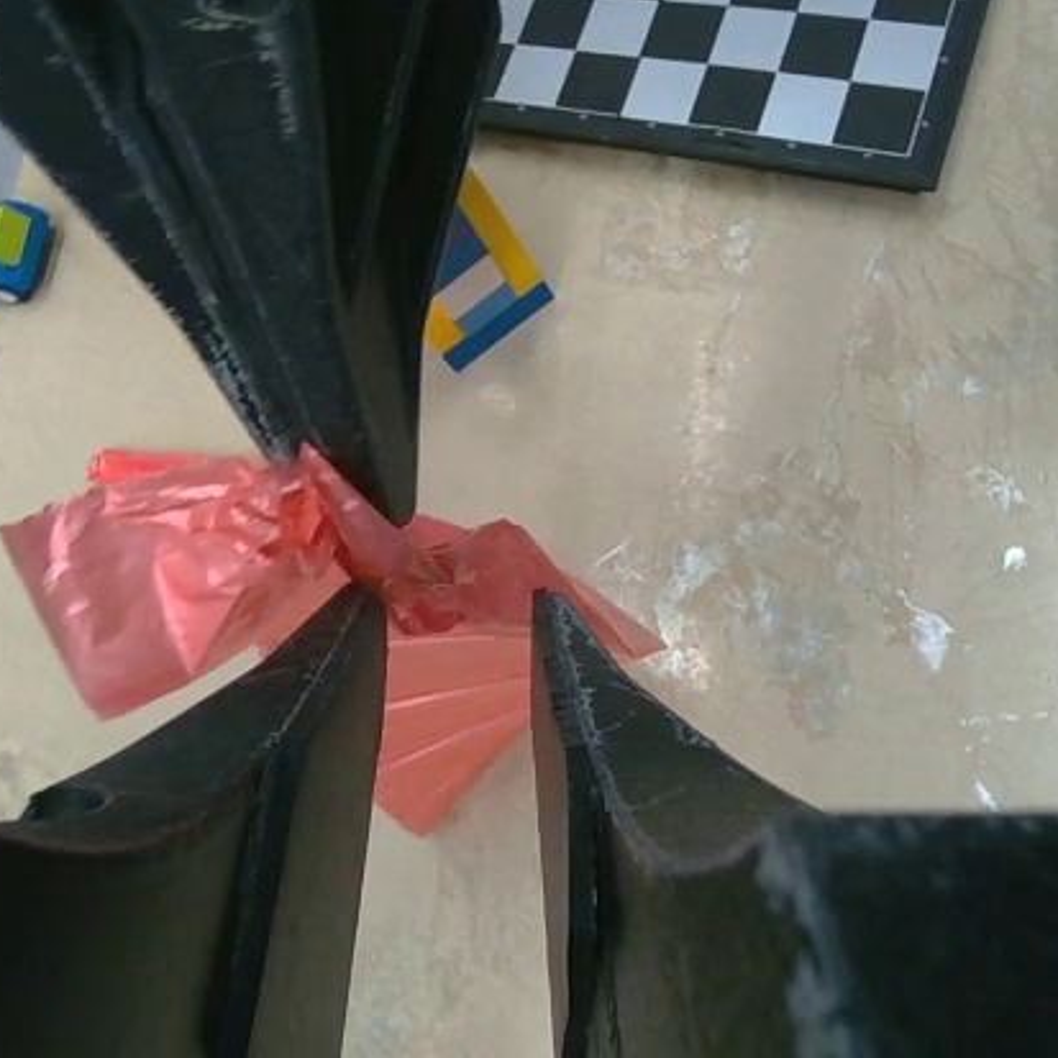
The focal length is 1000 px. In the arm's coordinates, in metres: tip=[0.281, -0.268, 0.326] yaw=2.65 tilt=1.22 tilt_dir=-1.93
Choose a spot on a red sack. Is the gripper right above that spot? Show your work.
Red sack: pixel (190, 559)
Where the gripper would land: (455, 616)
Offset right in the image: about -0.029 m
Offset up in the image: about 0.005 m
Image right, in the arm's axes = (cos(yaw), sin(yaw)) = (cos(2.65), sin(2.65)) = (-0.882, 0.472)
Image up, in the arm's axes = (-sin(yaw), cos(yaw)) = (-0.472, -0.882)
Move = offset right * image right + offset up * image up = -0.029 * (-0.882, 0.472) + 0.005 * (-0.472, -0.882) = (0.023, -0.018) m
Target = tip + move = (0.281, -0.268) + (0.023, -0.018) = (0.304, -0.286) m
Length of the move = sqrt(0.023^2 + (-0.018)^2) = 0.029 m
Lined up (within 0.02 m)? 0.029 >= 0.02, so no
